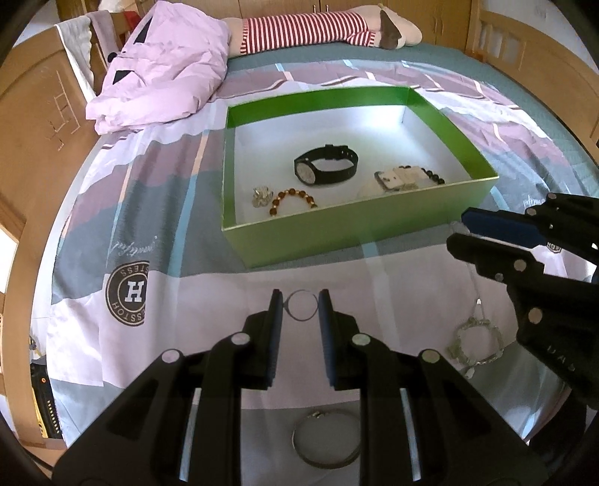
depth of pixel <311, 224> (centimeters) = 17.5
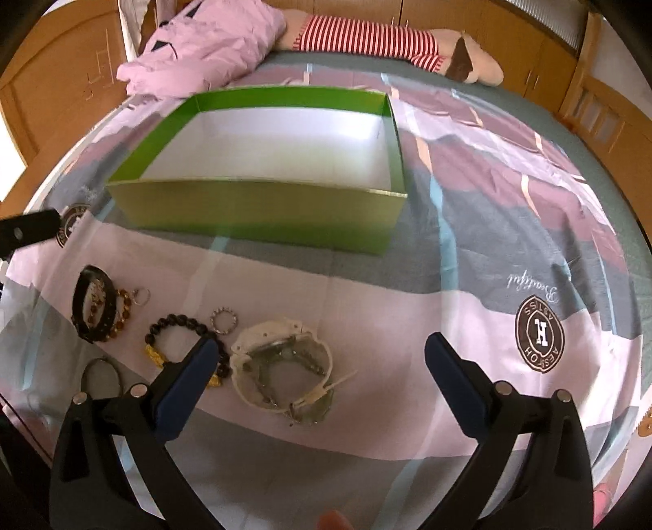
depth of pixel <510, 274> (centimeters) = 20.8
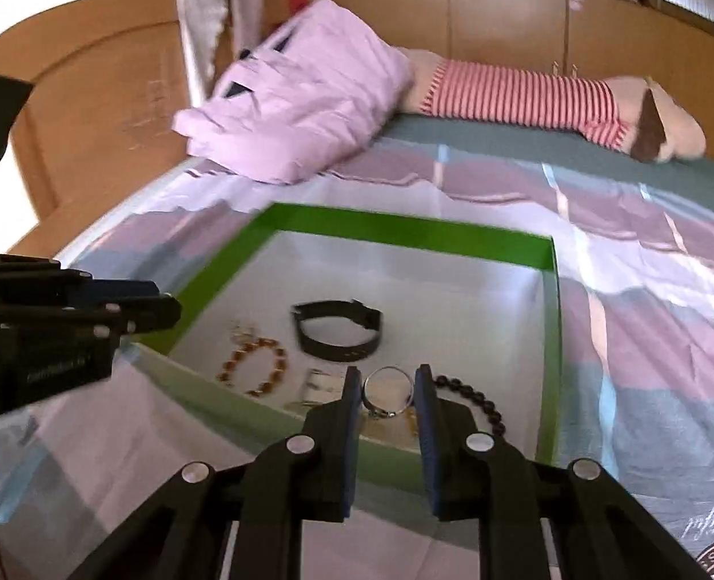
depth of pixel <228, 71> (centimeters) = 59.6
